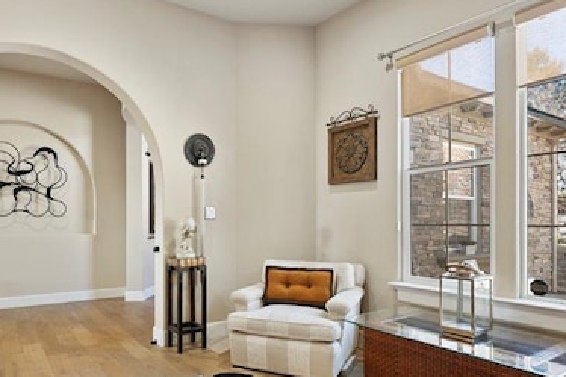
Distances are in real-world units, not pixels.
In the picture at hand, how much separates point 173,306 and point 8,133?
336 cm

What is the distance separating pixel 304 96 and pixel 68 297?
3999mm

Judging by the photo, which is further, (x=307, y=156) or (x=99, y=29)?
(x=307, y=156)

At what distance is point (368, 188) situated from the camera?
3.74 m

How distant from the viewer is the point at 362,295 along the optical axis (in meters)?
3.36

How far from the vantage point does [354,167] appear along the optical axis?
152 inches

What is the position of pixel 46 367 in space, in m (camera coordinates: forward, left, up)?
(2.93, 1.81, -1.36)

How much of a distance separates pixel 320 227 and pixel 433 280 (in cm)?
124

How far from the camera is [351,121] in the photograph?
390cm

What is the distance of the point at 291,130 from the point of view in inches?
166

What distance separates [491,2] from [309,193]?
2.08 m

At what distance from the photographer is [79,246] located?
541 centimetres

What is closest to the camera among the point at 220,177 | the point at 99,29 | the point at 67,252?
the point at 99,29

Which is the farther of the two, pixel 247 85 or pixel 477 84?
pixel 247 85

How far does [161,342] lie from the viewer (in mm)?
3510

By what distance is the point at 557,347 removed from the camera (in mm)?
2382

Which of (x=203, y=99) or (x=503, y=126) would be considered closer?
(x=503, y=126)

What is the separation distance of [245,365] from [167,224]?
137 centimetres

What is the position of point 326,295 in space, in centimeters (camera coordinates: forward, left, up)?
(340, -33, -88)

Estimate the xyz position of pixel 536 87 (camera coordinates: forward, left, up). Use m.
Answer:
(2.83, -1.54, 0.61)

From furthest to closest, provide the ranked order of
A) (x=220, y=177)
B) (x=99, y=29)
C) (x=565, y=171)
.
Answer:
(x=220, y=177)
(x=99, y=29)
(x=565, y=171)

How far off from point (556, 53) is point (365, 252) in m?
1.89

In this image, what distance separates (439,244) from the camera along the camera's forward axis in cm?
326
